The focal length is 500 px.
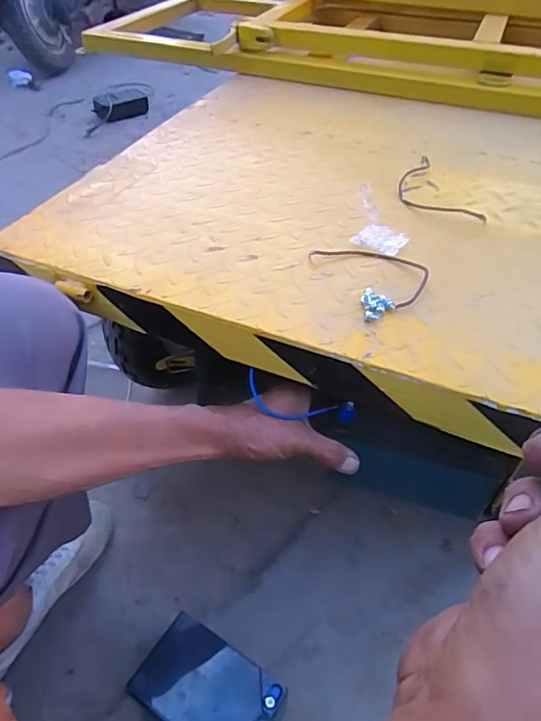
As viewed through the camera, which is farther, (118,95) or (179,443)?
(118,95)

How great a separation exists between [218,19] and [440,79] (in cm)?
64.4

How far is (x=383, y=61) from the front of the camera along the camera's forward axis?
80.4 centimetres

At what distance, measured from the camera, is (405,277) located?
47.0cm

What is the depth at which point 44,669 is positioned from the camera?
2.089ft

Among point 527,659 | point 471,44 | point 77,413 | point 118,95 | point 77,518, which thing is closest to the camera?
point 527,659

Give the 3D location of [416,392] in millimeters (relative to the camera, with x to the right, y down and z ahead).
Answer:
(116, 25, 397)

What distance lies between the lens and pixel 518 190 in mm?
585

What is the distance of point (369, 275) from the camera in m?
0.48

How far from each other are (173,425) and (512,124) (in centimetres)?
63.9

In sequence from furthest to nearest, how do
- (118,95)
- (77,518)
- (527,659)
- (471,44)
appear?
(118,95)
(471,44)
(77,518)
(527,659)

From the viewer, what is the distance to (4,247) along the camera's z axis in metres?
0.51

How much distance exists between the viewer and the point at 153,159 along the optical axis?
0.64 metres

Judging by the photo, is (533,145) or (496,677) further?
(533,145)

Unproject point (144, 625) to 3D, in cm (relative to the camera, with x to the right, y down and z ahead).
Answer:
(-16.9, 35.6, 67.1)

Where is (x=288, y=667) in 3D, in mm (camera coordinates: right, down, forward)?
(22, 386, 628)

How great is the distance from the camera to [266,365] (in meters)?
0.46

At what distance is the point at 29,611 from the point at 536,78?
1015mm

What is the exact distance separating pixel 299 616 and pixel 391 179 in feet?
1.86

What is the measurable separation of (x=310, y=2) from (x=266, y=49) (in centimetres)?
25.2

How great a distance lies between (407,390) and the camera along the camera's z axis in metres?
0.40

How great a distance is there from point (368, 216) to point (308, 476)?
451 mm

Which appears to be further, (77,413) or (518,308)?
(518,308)
